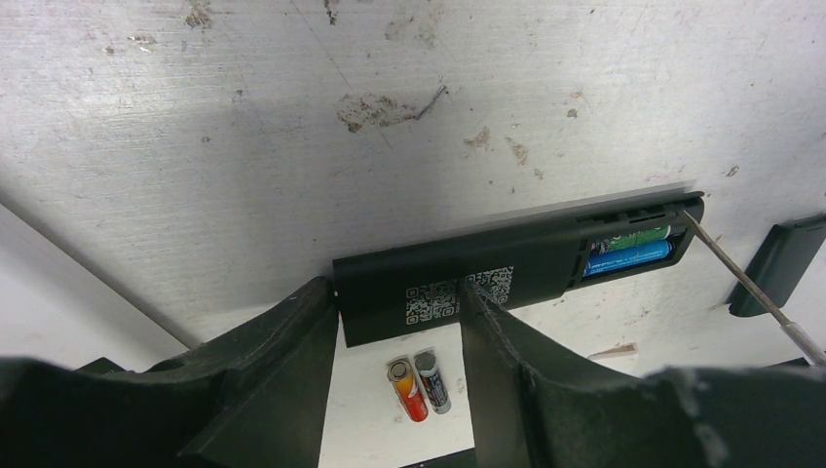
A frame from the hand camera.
- The gripper must shift which way to line up with the green battery at (632, 239), left or right?
= right
- How far is the fingertip position from the reddish battery at (399, 372) (cm)? Digits only.
= 5.7
- How far in front of the tool tip does the green battery at (632, 239) sit along the gripper's pointing direction, ignoring sideways offset (cm)? Digits only.
= 2.6
